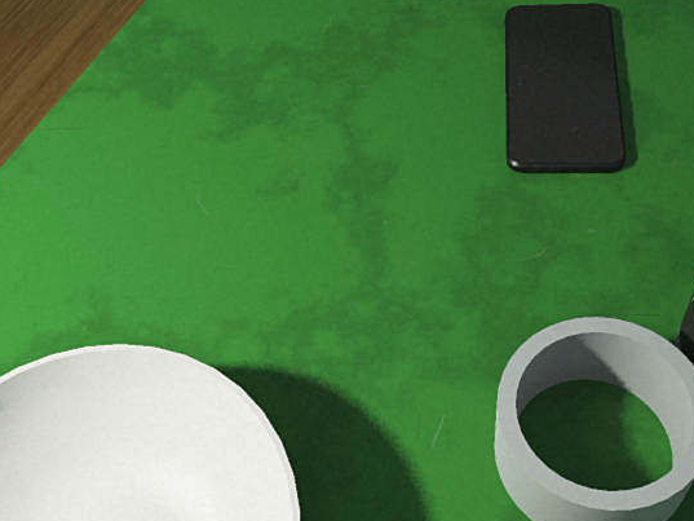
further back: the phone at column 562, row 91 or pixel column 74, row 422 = the phone at column 562, row 91
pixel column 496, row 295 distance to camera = 18.9 inches
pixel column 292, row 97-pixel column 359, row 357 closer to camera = pixel column 359, row 357
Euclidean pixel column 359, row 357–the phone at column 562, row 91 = 8.6 inches
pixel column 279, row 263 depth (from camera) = 20.0 inches
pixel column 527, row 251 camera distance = 19.4 inches
